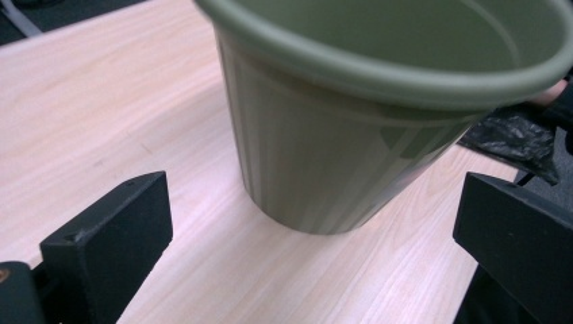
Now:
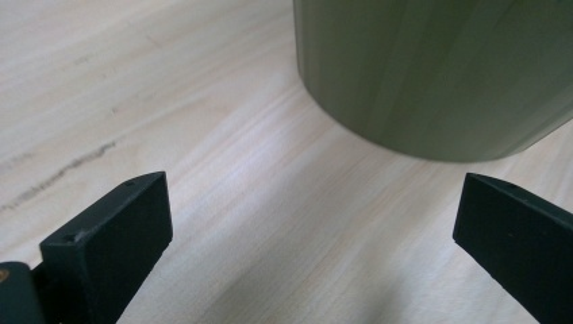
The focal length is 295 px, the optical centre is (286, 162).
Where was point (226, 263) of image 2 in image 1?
[196, 297]
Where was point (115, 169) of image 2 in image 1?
hidden
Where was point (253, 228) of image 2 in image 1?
[211, 277]
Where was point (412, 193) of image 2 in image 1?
[298, 254]
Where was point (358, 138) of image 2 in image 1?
[273, 220]
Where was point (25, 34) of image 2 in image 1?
[54, 141]
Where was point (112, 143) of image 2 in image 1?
hidden
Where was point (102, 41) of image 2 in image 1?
[110, 147]
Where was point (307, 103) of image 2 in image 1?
[245, 196]
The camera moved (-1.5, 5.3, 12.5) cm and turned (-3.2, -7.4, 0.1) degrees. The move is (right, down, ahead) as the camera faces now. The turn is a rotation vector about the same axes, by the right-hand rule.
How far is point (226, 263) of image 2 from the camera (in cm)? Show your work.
In image 1: (196, 297)
Lens distortion: small
With the camera's turn undone = (196, 297) rotated by (3.2, 7.4, -0.1) degrees = (238, 274)
Shift in x = 238 - 226 = 12 px
Pixels from centre = 238 - 286 = -48 px
Depth = (focal length × move right - pixels from centre × move ahead) / shift = (295 × (-1.5) - (-48) × 12.5) / 12 = (-442.5 - (-600)) / 12 = 157.5 / 12 = 13.1 cm
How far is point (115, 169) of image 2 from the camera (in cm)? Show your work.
In image 1: hidden, so can't triangulate
Depth by eye ≈ 15.0 cm
